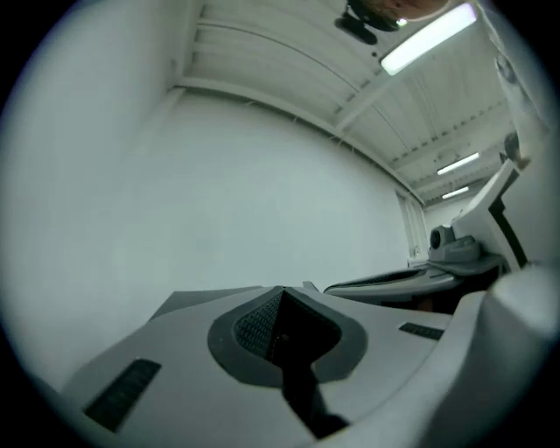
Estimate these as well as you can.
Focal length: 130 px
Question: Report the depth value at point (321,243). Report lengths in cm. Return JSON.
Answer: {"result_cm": 115.2}

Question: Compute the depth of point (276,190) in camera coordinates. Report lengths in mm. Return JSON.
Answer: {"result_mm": 1092}

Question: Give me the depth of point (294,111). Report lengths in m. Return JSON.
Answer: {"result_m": 1.306}

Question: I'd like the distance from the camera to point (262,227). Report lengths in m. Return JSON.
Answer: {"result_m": 0.962}

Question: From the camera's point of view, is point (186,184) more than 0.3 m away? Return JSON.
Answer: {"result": true}

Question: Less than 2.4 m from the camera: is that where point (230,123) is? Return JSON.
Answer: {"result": true}

